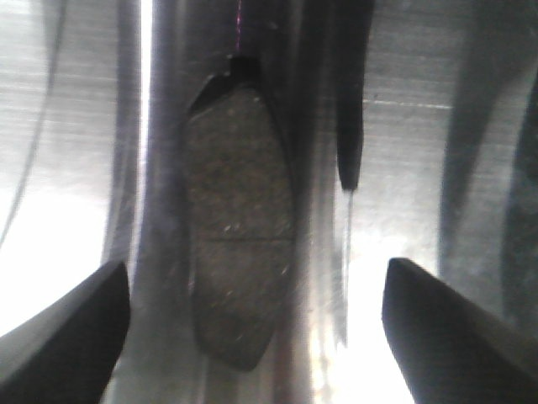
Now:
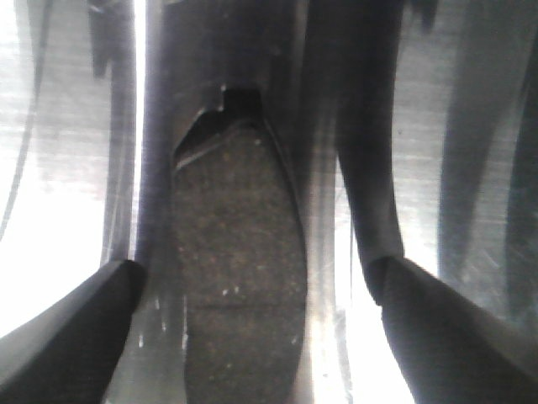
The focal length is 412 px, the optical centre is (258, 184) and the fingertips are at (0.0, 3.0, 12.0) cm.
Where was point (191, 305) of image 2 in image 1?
[198, 239]
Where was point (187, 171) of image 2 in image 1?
[198, 124]
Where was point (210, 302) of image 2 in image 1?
[215, 237]
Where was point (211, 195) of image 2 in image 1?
[218, 144]
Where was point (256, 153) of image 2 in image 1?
[255, 109]
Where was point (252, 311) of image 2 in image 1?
[249, 245]
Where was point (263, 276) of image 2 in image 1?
[259, 215]
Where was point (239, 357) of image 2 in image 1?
[238, 285]
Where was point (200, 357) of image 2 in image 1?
[205, 286]
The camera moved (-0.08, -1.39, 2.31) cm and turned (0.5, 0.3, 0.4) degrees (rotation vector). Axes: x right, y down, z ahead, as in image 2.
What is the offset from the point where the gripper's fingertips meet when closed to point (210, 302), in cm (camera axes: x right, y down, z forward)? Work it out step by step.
Match in image 1: (215, 237)
Lens distortion: small
Corrected for the turn = (215, 237) rotated by (-0.5, -0.3, -0.4) degrees = (213, 241)
Disparity in y = 241 - 302 = -61 px
Pixels from centre = 241 - 184 = 57 px
Depth = (focal length · move down - pixels from centre · move ahead) / disparity = (412 · (-1.39) - 57 · 2.31) / (-61) = (-572.68 - 131.67) / (-61) = -704.35 / (-61) = 11.5 cm
Right of the camera = (x - centre x) · depth / focal length = (210 - 258) · 11.5 / 412 = -1.3 cm
Down from the camera = (y - centre y) · depth / focal length = (302 - 184) · 11.5 / 412 = 3.3 cm
From the fingertips = (right, down, depth) - fingertips = (-1.3, 3.3, 11.5) - (0.0, 3.0, 12.0) = (-1.3, 0.3, -0.5) cm
Would the fingertips close on that exact spot? yes
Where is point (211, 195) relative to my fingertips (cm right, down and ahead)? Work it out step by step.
Match in image 1: (218, 144)
Lens distortion: small
Corrected for the turn = (218, 144) rotated by (-0.5, -0.3, -0.4) degrees = (216, 148)
Disparity in y = 148 - 195 = -47 px
Pixels from centre = 148 - 184 = -36 px
Depth = (focal length · move down - pixels from centre · move ahead) / disparity = (412 · (-1.39) - (-36) · 2.31) / (-47) = (-572.68 - (-83.16)) / (-47) = -489.52 / (-47) = 10.4 cm
Right of the camera = (x - centre x) · depth / focal length = (211 - 258) · 10.4 / 412 = -1.2 cm
Down from the camera = (y - centre y) · depth / focal length = (195 - 184) · 10.4 / 412 = 0.3 cm
From the fingertips = (right, down, depth) - fingertips = (-1.2, 0.3, 10.4) - (0.0, 3.0, 12.0) = (-1.2, -2.7, -1.6) cm
Would the fingertips close on that exact spot? no
